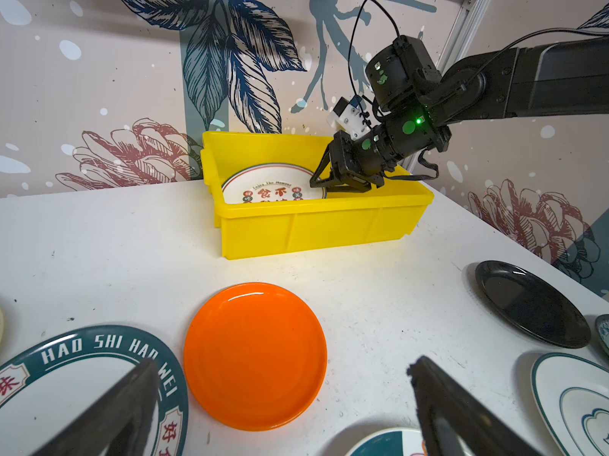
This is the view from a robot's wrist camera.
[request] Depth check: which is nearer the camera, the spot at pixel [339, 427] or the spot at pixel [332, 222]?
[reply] The spot at pixel [339, 427].
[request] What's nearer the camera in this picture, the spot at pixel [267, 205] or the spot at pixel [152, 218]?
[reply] The spot at pixel [267, 205] is closest.
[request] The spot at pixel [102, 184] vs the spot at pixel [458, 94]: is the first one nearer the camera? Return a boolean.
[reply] False
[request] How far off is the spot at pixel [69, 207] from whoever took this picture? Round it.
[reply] Around 15 inches.
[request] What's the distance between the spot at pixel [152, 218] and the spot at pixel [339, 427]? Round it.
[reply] Roughly 15 inches in a straight line.
